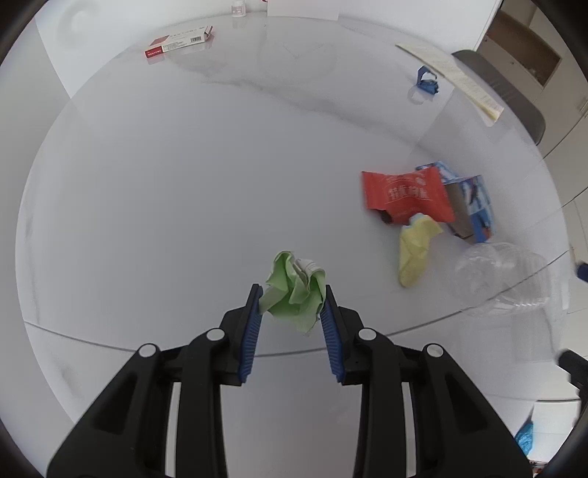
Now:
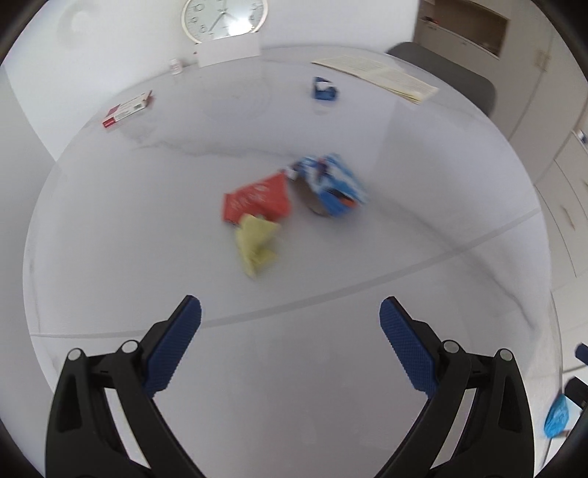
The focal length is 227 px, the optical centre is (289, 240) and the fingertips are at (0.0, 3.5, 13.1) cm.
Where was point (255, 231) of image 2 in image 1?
[431, 236]
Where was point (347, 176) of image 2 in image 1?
[486, 203]
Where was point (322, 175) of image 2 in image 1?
[473, 197]
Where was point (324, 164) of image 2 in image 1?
[474, 184]
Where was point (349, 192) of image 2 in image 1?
[487, 221]
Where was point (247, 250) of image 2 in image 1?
[420, 256]
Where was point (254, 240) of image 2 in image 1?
[427, 246]
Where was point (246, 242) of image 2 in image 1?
[423, 247]
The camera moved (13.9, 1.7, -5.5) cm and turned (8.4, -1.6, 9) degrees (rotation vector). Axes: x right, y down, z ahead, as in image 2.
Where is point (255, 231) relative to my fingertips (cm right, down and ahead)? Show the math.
In image 1: (431, 236)
Lens distortion: too large to triangulate
Depth ~ 19.5 cm
Right of the camera = (x - centre x) * depth / focal length = (255 - 289) * 19.5 / 227 = -2.9 cm
Down from the camera = (y - centre y) * depth / focal length = (231 - 240) * 19.5 / 227 = -0.8 cm
From the fingertips = (right, down, depth) - fingertips = (-2.9, -0.8, 19.5) - (0.0, 3.5, 13.1) = (-2.9, -4.3, 6.4) cm
Would closing now pinch that exact spot? no
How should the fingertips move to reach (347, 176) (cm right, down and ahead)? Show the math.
In image 1: (486, 203)
Lens distortion: too large to triangulate
Depth ~ 21.6 cm
Right of the camera ~ 5.8 cm
Down from the camera ~ -6.3 cm
From the fingertips = (right, down, depth) - fingertips = (5.8, -6.3, 21.6) - (0.0, 3.5, 13.1) = (5.8, -9.8, 8.5) cm
Would closing now pinch that exact spot? no
